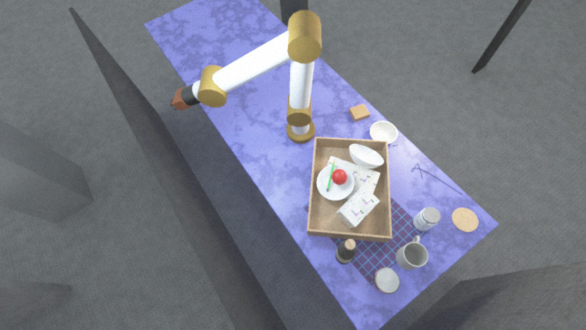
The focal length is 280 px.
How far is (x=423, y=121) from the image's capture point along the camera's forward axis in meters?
2.07

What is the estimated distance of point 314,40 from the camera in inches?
31.09

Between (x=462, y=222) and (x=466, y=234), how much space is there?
1.84 inches

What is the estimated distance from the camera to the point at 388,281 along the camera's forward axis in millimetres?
976

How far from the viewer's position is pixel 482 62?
212.1 centimetres

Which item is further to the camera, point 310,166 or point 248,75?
point 310,166

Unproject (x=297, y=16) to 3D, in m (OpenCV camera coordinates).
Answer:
(0.012, -0.430, 0.824)

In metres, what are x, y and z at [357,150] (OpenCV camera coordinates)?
(0.271, -0.059, 1.196)

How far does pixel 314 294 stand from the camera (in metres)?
1.61

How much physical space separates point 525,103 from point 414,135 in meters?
0.87

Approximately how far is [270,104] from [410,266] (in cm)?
92.1

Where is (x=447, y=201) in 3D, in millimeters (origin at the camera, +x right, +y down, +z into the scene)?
(607, 143, 1122)

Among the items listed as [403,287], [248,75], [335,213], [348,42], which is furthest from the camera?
[348,42]

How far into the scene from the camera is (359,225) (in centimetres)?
109.9

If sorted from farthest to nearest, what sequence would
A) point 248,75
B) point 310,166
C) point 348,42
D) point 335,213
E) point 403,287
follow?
point 348,42, point 310,166, point 335,213, point 403,287, point 248,75

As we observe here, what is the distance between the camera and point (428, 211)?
100.0cm

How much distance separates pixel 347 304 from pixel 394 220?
13.97 inches

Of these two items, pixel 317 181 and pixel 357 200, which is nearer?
pixel 357 200

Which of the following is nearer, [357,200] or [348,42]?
[357,200]

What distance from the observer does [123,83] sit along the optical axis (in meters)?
1.49

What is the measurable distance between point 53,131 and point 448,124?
119.38 inches

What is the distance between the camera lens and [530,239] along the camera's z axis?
1670 millimetres

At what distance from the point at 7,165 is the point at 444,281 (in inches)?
93.67
